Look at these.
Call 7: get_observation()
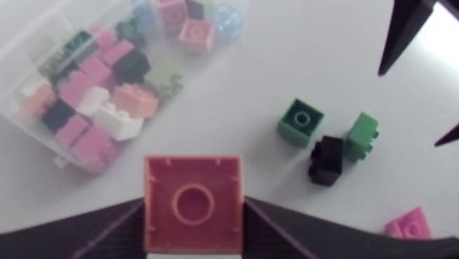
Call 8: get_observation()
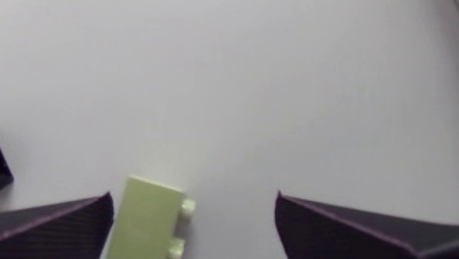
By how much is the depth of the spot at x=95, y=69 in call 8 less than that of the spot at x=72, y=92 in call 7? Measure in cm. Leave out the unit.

4.3

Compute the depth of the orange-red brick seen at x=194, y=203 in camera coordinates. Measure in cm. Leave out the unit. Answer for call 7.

9.8

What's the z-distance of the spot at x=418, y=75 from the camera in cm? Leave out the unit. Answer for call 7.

31.9

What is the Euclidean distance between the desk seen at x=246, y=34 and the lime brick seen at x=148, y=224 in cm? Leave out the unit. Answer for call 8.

9.8

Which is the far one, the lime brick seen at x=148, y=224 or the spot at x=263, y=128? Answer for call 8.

spot at x=263, y=128

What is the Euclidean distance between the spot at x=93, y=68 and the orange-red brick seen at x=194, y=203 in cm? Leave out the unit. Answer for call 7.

12.6

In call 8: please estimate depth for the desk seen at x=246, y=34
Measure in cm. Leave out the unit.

14.6

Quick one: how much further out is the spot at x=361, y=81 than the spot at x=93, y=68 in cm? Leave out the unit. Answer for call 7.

13.6

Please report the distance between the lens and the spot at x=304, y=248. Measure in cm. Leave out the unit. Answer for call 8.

9.3

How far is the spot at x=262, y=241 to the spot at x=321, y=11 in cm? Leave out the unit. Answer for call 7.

35.8

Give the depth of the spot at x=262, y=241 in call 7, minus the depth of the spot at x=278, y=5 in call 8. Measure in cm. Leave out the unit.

-7.2

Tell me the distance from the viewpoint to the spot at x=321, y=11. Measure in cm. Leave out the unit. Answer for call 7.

37.0

